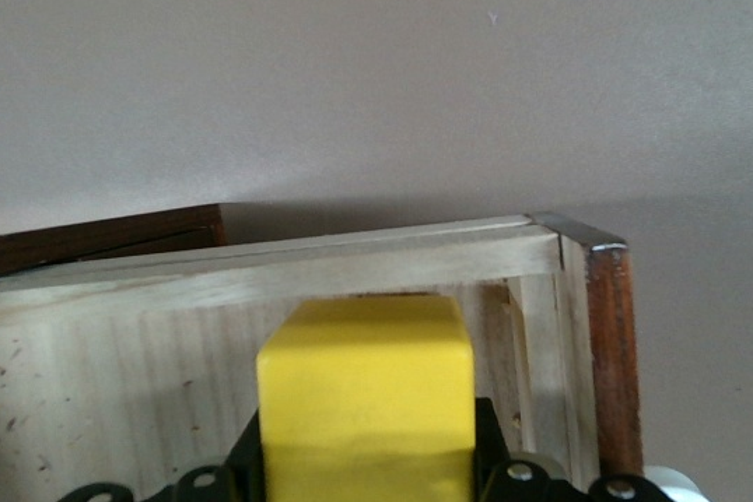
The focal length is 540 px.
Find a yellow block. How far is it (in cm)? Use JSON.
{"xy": [364, 428], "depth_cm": 13.0}
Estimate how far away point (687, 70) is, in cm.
26.6
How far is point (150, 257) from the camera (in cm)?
20.3
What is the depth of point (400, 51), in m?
0.29
